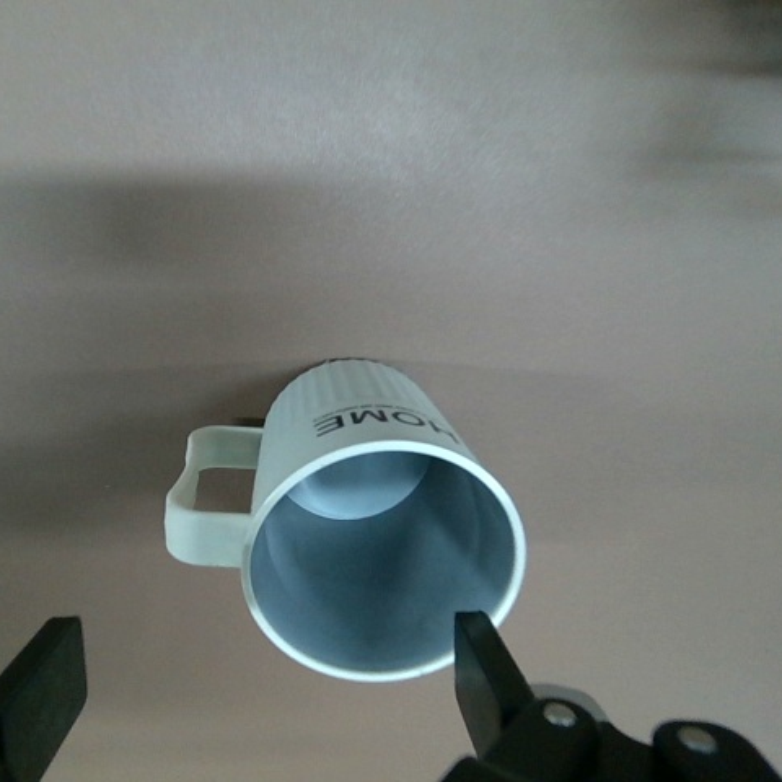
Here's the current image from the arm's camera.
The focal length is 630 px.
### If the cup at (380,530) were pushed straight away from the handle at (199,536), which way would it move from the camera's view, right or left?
right

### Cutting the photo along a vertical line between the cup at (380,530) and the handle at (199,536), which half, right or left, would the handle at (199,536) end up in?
left

